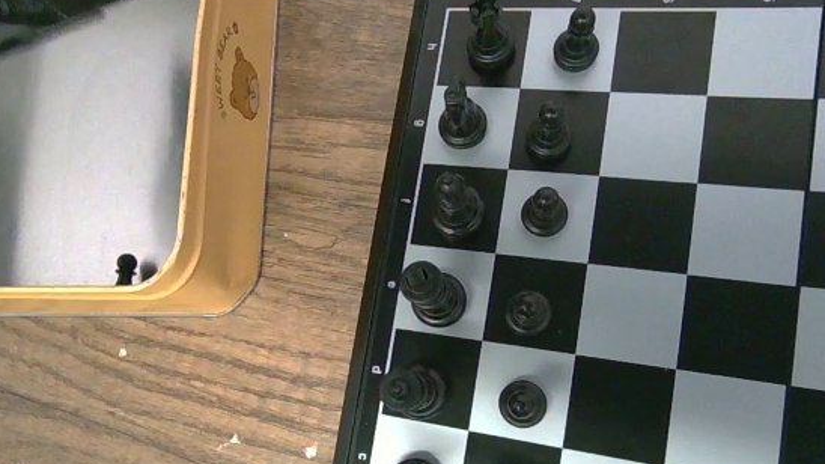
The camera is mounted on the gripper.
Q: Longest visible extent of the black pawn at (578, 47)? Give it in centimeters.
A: ~2cm
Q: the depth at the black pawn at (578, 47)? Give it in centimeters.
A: ~21cm
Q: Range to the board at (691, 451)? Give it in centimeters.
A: ~18cm
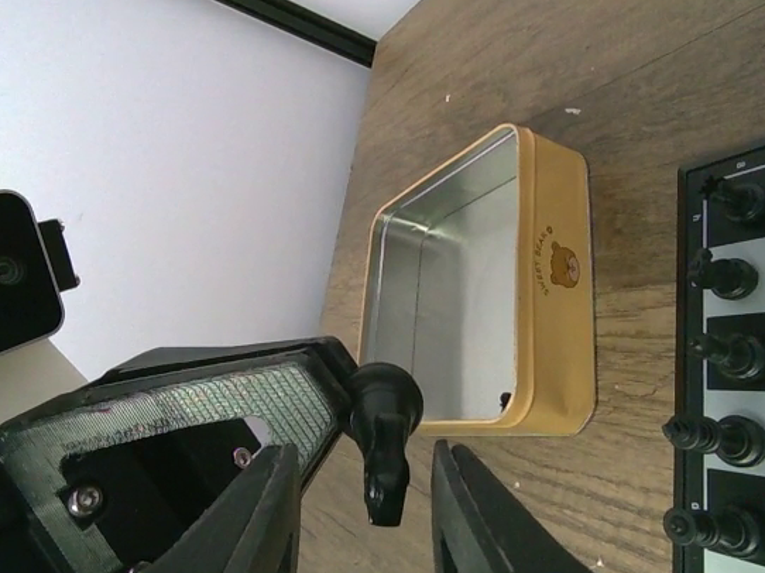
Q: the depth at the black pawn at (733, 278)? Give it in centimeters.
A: ~22cm
